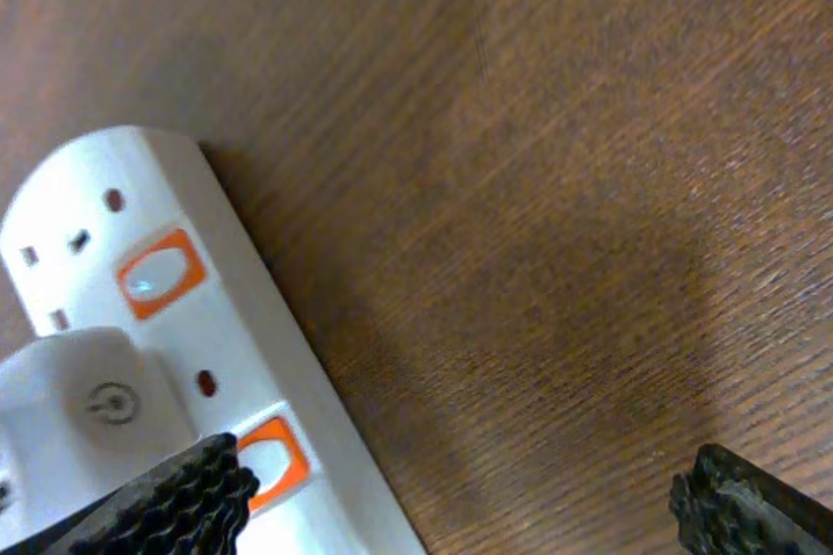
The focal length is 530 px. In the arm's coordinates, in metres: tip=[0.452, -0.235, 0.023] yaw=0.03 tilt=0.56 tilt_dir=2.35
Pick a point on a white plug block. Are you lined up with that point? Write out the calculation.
White plug block: pixel (126, 251)
Spot straight below the gripper: (523, 417)
Offset right in the picture ≈ -0.098 m
Offset up in the picture ≈ 0.039 m
Picture right, in the arm's axes = (cos(yaw), sin(yaw)) = (cos(0.03), sin(0.03)) = (1.000, 0.030)
Picture up, in the arm's axes = (-sin(yaw), cos(yaw)) = (-0.030, 1.000)
Move = offset right × picture right + offset up × picture up = -0.098 × (1.000, 0.030) + 0.039 × (-0.030, 1.000) = (-0.099, 0.036) m
Goal = tip + move = (0.452, -0.235) + (-0.099, 0.036) = (0.353, -0.199) m
Length of the move = √((-0.099)² + 0.036²) = 0.105 m
Lined up (within 0.02 m)? 0.105 ≥ 0.02, so no
